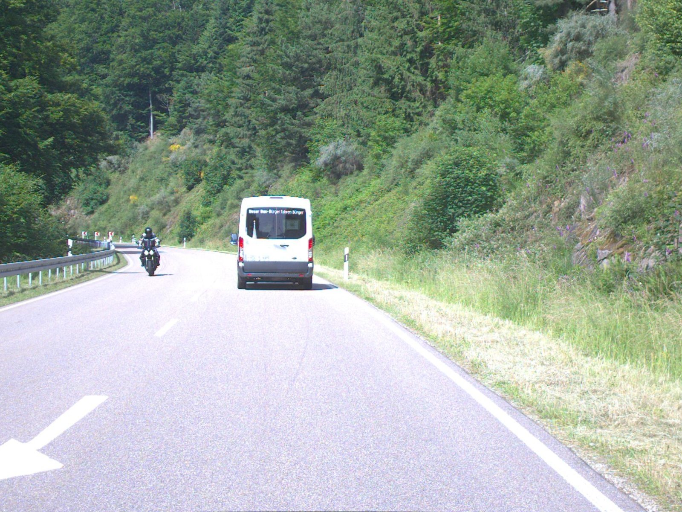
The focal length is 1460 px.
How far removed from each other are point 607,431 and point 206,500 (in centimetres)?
420

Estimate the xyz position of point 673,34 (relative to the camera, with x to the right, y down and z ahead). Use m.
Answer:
(10.09, -6.66, 44.46)

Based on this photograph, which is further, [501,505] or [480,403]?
[480,403]

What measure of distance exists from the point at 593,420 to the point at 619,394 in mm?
1620

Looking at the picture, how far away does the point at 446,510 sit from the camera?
26.8 feet

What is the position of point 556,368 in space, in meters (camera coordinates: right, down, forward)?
(2.37, 1.23, 16.17)

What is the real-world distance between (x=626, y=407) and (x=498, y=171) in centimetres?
3958

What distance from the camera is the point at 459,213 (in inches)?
2037

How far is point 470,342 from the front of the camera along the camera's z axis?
19593mm

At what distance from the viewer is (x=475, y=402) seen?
13204 mm

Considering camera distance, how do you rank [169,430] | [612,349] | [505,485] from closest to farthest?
[505,485] < [169,430] < [612,349]

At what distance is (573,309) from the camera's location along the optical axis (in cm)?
2338

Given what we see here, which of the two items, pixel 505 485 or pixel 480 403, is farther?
pixel 480 403

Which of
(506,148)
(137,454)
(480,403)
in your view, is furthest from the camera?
(506,148)

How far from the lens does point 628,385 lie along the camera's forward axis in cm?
1423

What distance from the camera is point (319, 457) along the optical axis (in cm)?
999

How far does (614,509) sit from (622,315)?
1258 cm

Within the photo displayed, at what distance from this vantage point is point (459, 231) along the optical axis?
170 feet

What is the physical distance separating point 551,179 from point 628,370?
1227 inches

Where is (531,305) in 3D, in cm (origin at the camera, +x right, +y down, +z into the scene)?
(333, 85, 2560)

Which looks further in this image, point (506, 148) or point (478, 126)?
point (478, 126)

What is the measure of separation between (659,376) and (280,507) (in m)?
7.88

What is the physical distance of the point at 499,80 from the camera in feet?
230
